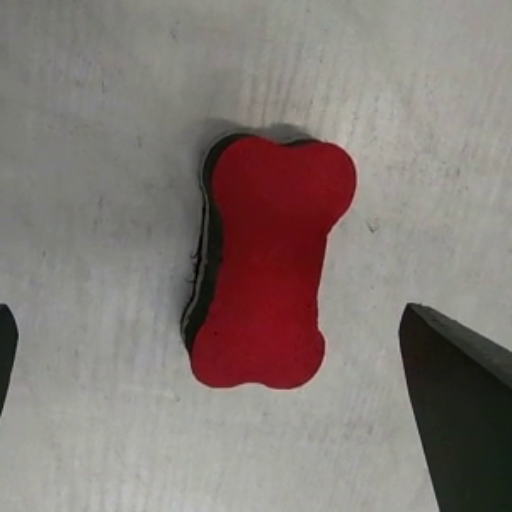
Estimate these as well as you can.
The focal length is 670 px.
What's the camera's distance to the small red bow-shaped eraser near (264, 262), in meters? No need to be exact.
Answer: Roughly 0.18 m
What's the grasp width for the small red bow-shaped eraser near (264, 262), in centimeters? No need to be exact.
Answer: Roughly 4 cm
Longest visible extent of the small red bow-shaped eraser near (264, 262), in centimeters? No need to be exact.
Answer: Roughly 7 cm
